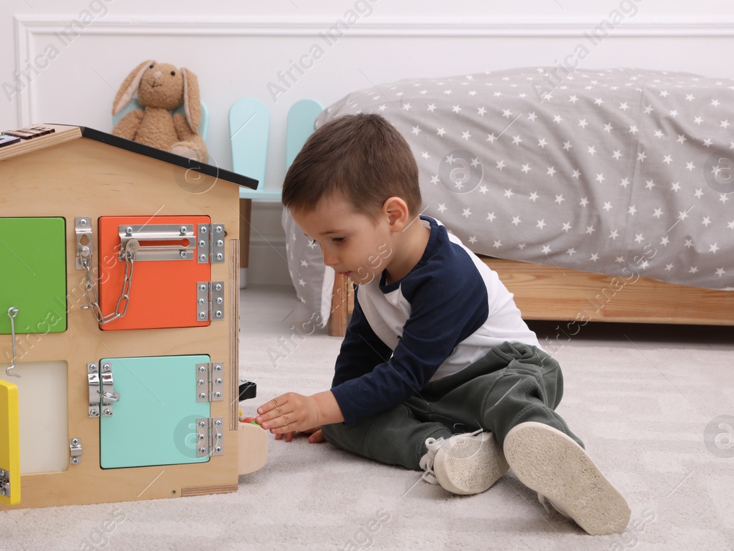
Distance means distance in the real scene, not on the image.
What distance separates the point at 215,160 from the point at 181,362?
6.26 ft

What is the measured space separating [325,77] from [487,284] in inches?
68.5

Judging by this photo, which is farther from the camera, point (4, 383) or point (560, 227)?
point (560, 227)

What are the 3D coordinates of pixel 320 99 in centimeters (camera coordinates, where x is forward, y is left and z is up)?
(264, 15, 57)

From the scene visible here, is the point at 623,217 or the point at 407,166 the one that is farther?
the point at 623,217

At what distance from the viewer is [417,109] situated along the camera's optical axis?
5.52ft

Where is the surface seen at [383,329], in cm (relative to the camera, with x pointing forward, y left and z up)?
(107, -2, -7)

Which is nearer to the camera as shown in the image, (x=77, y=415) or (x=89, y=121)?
(x=77, y=415)

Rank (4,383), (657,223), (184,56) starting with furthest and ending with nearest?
(184,56) > (657,223) > (4,383)

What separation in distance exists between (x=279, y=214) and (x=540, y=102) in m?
1.20

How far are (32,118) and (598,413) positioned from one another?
2191mm

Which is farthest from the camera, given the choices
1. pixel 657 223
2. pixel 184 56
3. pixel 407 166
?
pixel 184 56

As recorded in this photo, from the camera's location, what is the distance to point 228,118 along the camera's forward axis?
264cm

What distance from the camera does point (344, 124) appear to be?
3.11 ft

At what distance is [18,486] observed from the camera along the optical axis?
2.34 ft

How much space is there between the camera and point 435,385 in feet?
3.38

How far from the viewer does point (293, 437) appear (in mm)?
1083

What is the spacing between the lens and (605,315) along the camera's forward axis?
1.68 metres

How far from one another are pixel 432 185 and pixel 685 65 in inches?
55.1

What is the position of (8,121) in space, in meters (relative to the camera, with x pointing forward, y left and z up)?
(2.66, 1.20, 0.52)

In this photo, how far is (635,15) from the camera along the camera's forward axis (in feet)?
8.53

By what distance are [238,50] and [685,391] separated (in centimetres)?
183

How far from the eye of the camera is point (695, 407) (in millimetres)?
1245
